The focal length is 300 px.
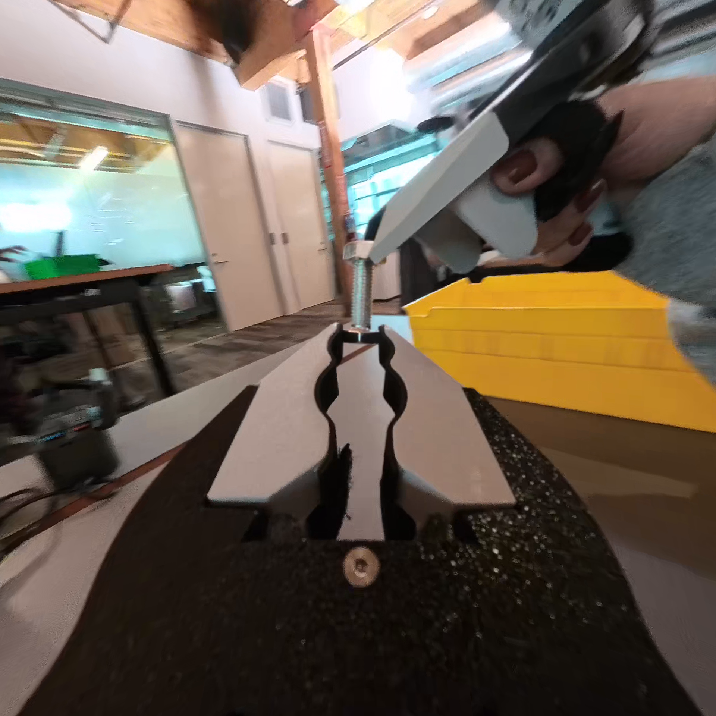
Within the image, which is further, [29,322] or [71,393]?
[71,393]

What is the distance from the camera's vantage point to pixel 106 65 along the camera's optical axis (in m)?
2.760

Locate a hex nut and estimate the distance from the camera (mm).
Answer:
(357,251), 126 mm

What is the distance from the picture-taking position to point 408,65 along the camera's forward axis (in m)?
3.981

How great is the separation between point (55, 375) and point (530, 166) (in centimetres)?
391.6

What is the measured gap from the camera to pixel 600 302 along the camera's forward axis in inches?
15.48

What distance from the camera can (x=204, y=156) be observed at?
354.3 centimetres

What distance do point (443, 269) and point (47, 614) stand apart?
2094mm

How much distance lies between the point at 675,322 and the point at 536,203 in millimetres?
131

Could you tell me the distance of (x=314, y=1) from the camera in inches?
110.31

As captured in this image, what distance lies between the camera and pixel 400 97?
13.706 ft

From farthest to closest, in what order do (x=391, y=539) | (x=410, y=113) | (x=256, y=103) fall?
1. (x=410, y=113)
2. (x=256, y=103)
3. (x=391, y=539)

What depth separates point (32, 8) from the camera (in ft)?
7.824

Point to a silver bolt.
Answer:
(361,294)

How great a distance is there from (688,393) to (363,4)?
3.540 m

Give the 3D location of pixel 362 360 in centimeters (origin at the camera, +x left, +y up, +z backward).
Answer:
(-0.8, -0.5, -49.4)

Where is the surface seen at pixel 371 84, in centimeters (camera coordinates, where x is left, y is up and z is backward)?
(-18.6, 372.4, -409.5)

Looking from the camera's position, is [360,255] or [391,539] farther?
[391,539]

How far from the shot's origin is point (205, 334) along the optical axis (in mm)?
4027
